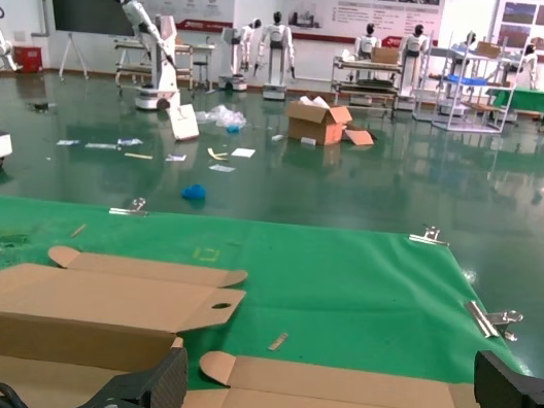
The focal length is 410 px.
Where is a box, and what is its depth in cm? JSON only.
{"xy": [317, 123], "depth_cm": 440.4}
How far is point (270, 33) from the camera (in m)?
6.362
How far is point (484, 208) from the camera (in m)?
2.978
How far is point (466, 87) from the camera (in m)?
6.051
